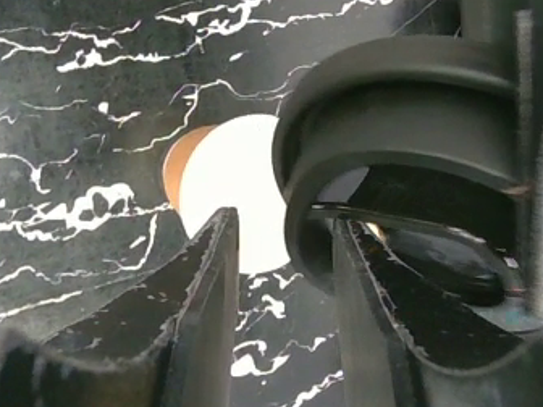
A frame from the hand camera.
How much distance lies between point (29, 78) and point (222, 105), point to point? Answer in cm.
Approx. 12.4 centimetres.
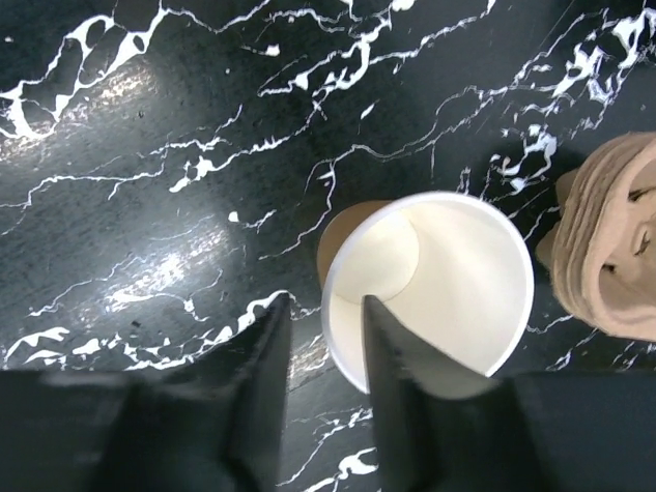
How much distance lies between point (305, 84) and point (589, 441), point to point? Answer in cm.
Approx. 21.8 centimetres.
